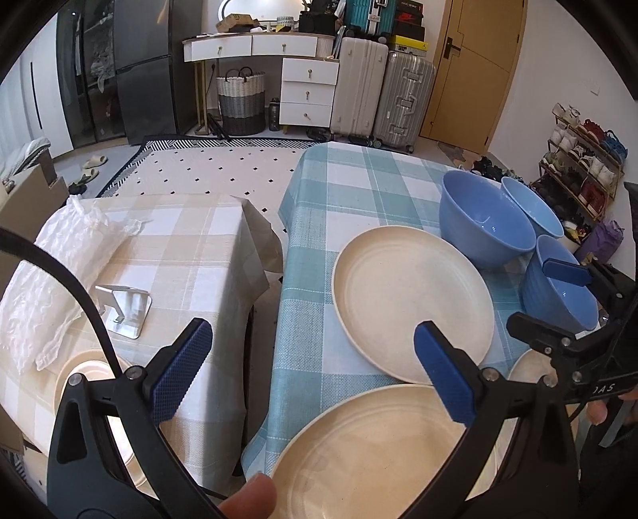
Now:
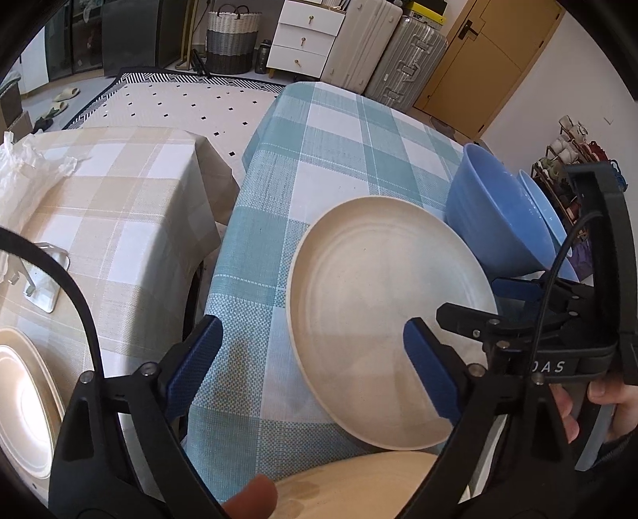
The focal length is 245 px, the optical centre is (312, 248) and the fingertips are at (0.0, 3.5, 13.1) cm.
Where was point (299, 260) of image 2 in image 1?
[336, 275]
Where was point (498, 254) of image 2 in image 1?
[483, 252]
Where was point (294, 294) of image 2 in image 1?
[337, 295]
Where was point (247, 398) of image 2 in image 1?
[312, 360]
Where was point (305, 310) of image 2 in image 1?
[345, 305]
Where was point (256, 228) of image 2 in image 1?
[306, 258]
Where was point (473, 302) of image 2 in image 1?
[474, 293]
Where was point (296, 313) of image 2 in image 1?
[340, 306]
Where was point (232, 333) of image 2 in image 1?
[300, 321]
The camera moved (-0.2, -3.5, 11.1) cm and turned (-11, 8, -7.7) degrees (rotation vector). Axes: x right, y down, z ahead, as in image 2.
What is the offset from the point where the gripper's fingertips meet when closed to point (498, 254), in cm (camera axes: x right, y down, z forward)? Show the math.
Match in image 1: (483, 252)
Lens distortion: too large to triangulate
Estimated depth ≈ 20.5 cm
Right of the camera ≈ 19.7 cm
Down from the camera ≈ 0.6 cm
Offset = (right, down, depth) − fingertips = (19.7, 0.6, 20.5) − (0.0, 3.5, 13.1) = (19.7, -2.9, 7.4) cm
Between the fingers? no
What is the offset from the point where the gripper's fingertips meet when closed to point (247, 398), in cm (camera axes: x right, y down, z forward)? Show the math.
Match in image 1: (312, 360)
Lens distortion: too large to triangulate
Estimated depth ≈ 13.9 cm
Right of the camera ≈ -4.4 cm
Down from the camera ≈ 10.1 cm
Offset = (right, down, depth) − fingertips = (-4.4, 10.1, 13.9) − (0.0, 3.5, 13.1) = (-4.4, 6.6, 0.8) cm
Between the fingers? no
